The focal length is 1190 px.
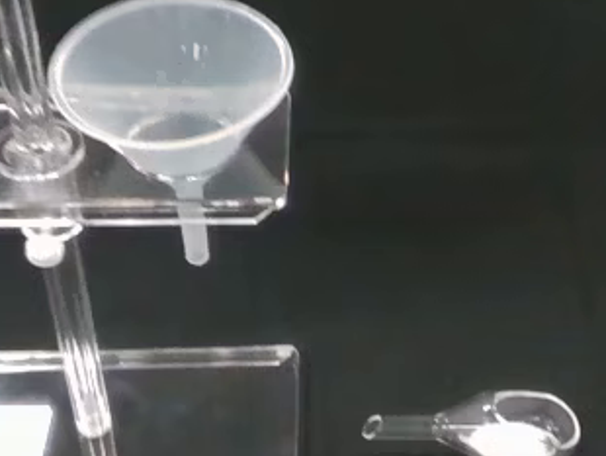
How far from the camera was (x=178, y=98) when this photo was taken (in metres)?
0.496

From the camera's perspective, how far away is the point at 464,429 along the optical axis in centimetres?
59.1

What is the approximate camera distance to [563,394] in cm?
61.9

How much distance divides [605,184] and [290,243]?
20.4 centimetres

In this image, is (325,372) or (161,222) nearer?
(161,222)

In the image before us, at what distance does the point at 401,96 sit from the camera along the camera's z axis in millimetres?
809

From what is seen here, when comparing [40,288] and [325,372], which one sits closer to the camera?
[325,372]

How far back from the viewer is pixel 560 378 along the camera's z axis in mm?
627

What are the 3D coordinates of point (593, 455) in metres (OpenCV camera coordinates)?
(0.144, 0.113, 0.592)

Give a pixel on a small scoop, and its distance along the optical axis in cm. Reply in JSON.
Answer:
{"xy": [491, 431], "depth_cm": 59.2}

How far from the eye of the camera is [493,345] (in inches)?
25.37

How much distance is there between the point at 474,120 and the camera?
788 mm

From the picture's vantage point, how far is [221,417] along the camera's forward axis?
0.612 metres

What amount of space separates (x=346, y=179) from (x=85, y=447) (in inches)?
9.36

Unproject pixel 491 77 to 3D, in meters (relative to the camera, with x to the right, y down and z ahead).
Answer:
(0.132, -0.105, 0.823)

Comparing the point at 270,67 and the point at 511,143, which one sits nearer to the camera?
the point at 270,67

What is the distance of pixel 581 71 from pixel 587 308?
0.231 m

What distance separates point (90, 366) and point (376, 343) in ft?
0.513
